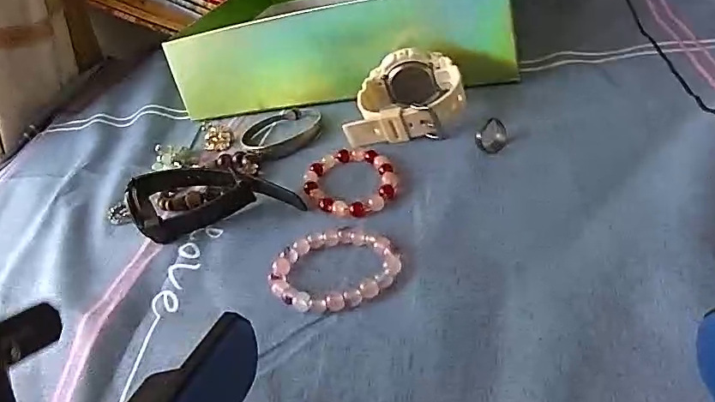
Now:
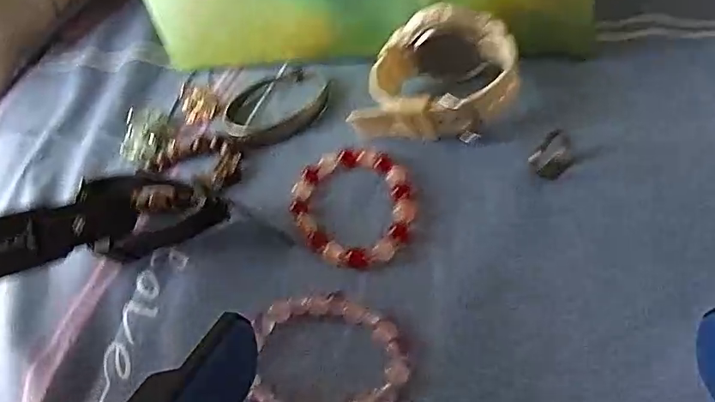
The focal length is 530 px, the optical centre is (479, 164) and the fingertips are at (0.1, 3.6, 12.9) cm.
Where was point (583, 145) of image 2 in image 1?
[517, 131]
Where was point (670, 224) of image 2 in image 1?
[582, 168]
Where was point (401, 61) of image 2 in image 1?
[378, 89]
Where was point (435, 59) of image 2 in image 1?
[403, 94]
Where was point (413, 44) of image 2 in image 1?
[387, 77]
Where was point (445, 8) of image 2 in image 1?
[408, 51]
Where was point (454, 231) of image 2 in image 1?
[426, 189]
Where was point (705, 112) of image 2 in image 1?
[607, 105]
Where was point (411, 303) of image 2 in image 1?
[399, 230]
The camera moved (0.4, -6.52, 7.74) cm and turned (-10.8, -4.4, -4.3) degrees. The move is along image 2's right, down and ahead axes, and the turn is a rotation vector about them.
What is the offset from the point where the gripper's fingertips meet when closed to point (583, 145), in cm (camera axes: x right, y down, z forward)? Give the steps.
In image 1: (517, 131)
Lens distortion: small
With the camera's turn undone = (517, 131) rotated by (10.8, 4.4, 4.3) degrees = (566, 32)
Parallax in y = 32 - 145 = -113 px
Pixels from centre = 32 - 164 = -132 px
Depth = (focal length × move down - pixels from centre × move ahead) / parallax = (530 × (-6.52) - (-132) × 7.74) / (-113) = (-3455.6 - (-1021.68)) / (-113) = -2433.92 / (-113) = 21.5 cm
Right of the camera = (x - centre x) × depth / focal length = (583 - 479) × 21.5 / 530 = 4.2 cm
Down from the camera = (y - centre y) × depth / focal length = (145 - 164) × 21.5 / 530 = -0.8 cm
Offset = (right, down, depth) - fingertips = (4.2, -0.8, 21.5) - (0.1, 3.6, 12.9) = (4.1, -4.4, 8.6) cm
Between the fingers? no
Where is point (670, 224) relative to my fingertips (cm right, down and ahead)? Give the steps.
In image 1: (582, 168)
Lens distortion: small
With the camera's turn undone = (582, 168) rotated by (10.8, 4.4, 4.3) degrees = (630, 76)
Parallax in y = 76 - 224 = -148 px
Pixels from centre = 76 - 164 = -88 px
Depth = (focal length × move down - pixels from centre × move ahead) / parallax = (530 × (-6.52) - (-88) × 7.74) / (-148) = (-3455.6 - (-681.12)) / (-148) = -2774.48 / (-148) = 18.7 cm
Right of the camera ≈ 7.2 cm
Down from the camera ≈ 2.2 cm
Offset = (right, down, depth) - fingertips = (7.2, 2.2, 18.7) - (0.1, 3.6, 12.9) = (7.1, -1.4, 5.8) cm
Between the fingers? no
